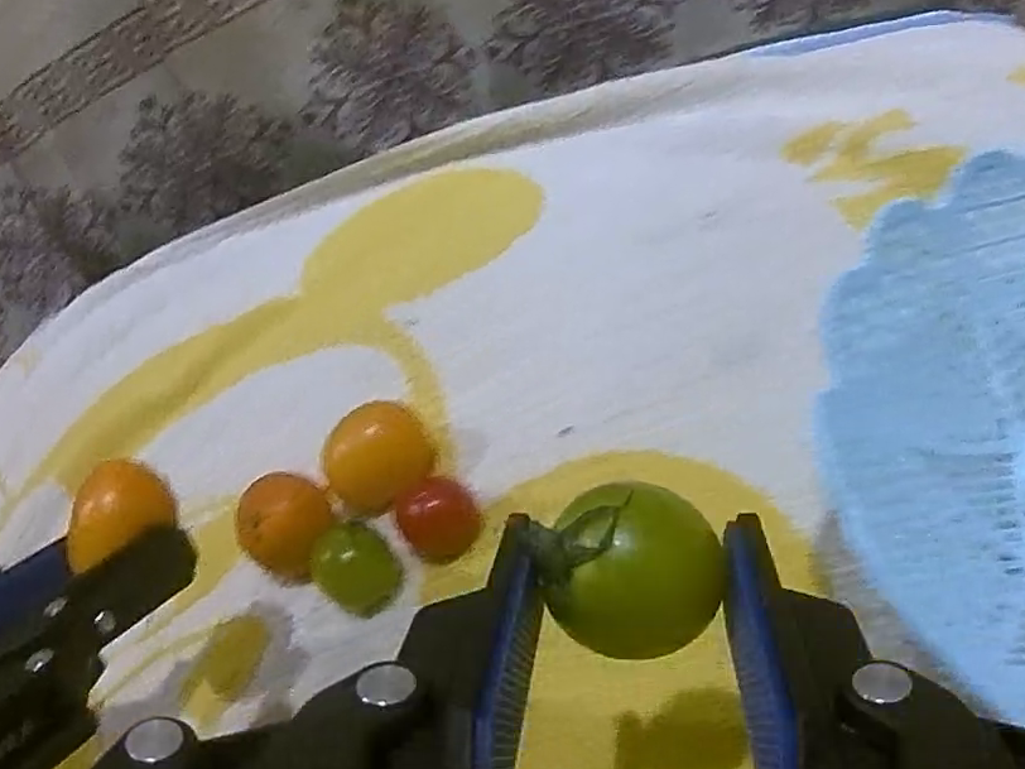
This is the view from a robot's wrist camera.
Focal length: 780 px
(1) If I'm looking into the lens and want the green tomato at <636, 586> moved next to the orange at <119, 506>, do I move it to my right or left?
Solution: Right.
(2) A rangefinder aimed at the green tomato at <636, 586> accidentally measured the orange at <119, 506> instead. Is the resulting reading for the green tomato at <636, 586> too high or too low?
Solution: Too high.
(3) Which would be the incorrect pick if the instruction was 'take the one on the left in this view', the green tomato at <636, 586> or the orange at <119, 506>?
Solution: The green tomato.
